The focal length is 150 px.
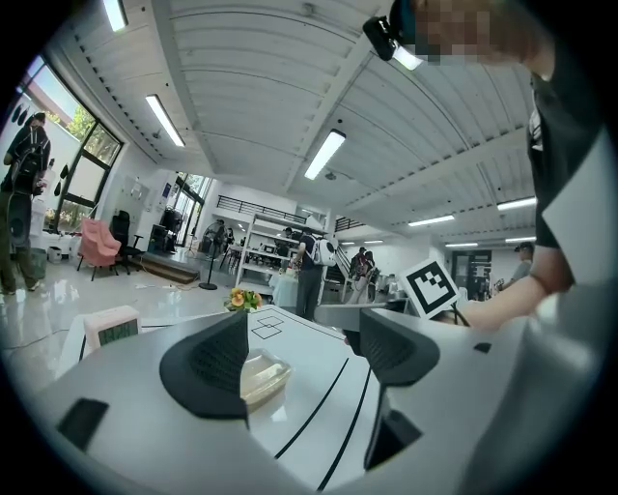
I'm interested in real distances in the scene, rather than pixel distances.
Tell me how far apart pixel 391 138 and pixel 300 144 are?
1.395 metres

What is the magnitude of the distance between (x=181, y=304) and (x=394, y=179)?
164.55 inches

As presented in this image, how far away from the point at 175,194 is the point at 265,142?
4.303m

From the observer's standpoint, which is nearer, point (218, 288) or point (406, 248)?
point (218, 288)

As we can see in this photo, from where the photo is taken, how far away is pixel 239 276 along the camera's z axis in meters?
2.745

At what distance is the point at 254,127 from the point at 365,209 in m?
3.548

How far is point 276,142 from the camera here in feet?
7.057

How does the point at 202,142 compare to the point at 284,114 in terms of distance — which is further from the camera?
the point at 202,142

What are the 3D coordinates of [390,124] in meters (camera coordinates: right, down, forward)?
(1.053, -1.522, 1.383)

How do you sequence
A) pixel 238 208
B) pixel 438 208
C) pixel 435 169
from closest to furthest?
pixel 435 169
pixel 438 208
pixel 238 208

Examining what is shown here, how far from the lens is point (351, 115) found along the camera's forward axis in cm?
143.2

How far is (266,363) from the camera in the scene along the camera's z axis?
244 mm

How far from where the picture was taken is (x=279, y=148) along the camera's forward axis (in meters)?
2.294

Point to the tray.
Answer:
(264, 372)

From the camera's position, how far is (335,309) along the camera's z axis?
0.602 feet

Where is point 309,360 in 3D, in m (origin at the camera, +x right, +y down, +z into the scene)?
(0.006, 0.330, 0.351)

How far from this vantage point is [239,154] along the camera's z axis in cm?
256.2

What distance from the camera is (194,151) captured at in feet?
8.131
